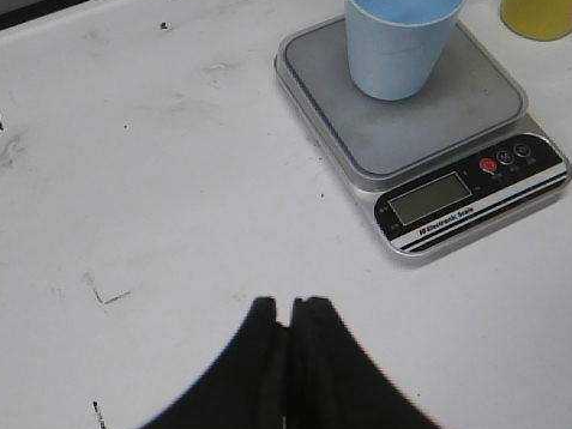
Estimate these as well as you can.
The spot at (333, 290) is at a depth of 38.8 cm.
Between the spot at (333, 290) and the spot at (521, 210), the distance is 13.7 cm.
The spot at (403, 185) lies at roughly 40.1 cm from the camera.
